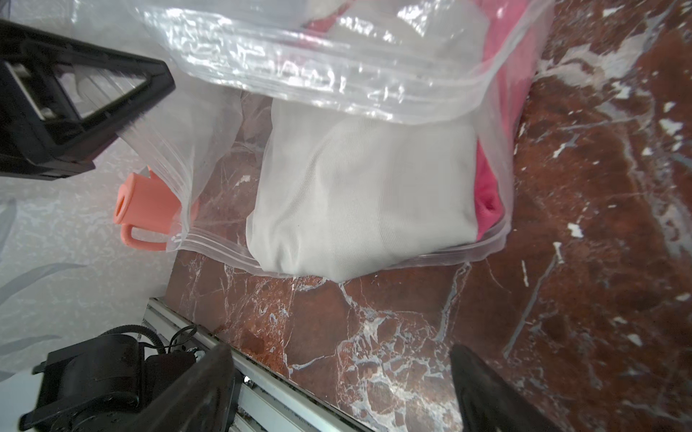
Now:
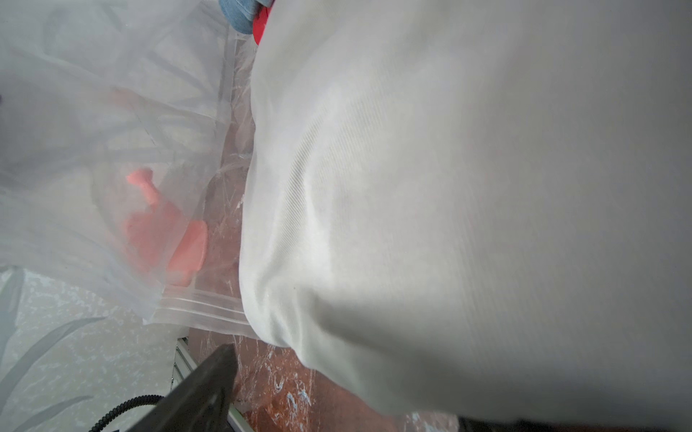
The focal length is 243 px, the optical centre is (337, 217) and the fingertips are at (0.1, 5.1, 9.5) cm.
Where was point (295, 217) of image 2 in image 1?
[307, 184]
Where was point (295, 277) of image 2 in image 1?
[300, 220]
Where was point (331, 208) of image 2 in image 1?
[331, 180]
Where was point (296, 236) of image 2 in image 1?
[305, 195]
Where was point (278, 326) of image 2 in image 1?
[282, 250]
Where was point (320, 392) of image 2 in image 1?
[297, 306]
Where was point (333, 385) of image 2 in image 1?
[307, 299]
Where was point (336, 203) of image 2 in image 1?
[333, 177]
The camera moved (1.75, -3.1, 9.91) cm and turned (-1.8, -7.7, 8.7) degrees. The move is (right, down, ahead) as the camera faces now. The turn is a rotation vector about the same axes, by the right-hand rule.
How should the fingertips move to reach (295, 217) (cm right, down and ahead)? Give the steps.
Match in image 1: (307, 184)
Lens distortion: small
With the camera's turn undone = (307, 184) rotated by (1.8, 7.7, -8.7) degrees = (334, 179)
Parallax in x = 334 − 295 = 39 px
Pixels from centre = 334 − 337 = -3 px
Depth = (focal length × move right − pixels from centre × move ahead) ÷ parallax = (243 × 1.75 − (-3) × 9.91) ÷ 39 = (425.25 − (-29.73)) ÷ 39 = 454.98 ÷ 39 = 11.7 cm
Right of the camera = (x − centre x) × depth ÷ focal length = (295 − 337) × 11.7 ÷ 243 = -2.0 cm
Down from the camera = (y − centre y) × depth ÷ focal length = (217 − 217) × 11.7 ÷ 243 = 0.0 cm
From the fingertips = (right, down, depth) − fingertips = (-2.0, 0.0, 11.7) − (0.1, 5.1, 9.5) = (-2.1, -5.1, 2.2) cm
Is that point where the fingertips would close? no
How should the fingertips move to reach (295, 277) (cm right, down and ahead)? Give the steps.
Match in image 1: (300, 220)
Lens distortion: small
With the camera's turn undone = (300, 220) rotated by (1.8, 7.7, -8.7) degrees = (333, 215)
Parallax in y = 215 − 277 = -62 px
Pixels from centre = 215 − 217 = -2 px
Depth = (focal length × move down − pixels from centre × move ahead) ÷ parallax = (243 × (-3.1) − (-2) × 9.91) ÷ (-62) = (-753.3 − (-19.82)) ÷ (-62) = -733.48 ÷ (-62) = 11.8 cm
Right of the camera ≈ -2.1 cm
Down from the camera ≈ 2.7 cm
From the fingertips = (right, down, depth) − fingertips = (-2.1, 2.7, 11.8) − (0.1, 5.1, 9.5) = (-2.2, -2.4, 2.3) cm
Is that point where the fingertips would close? no
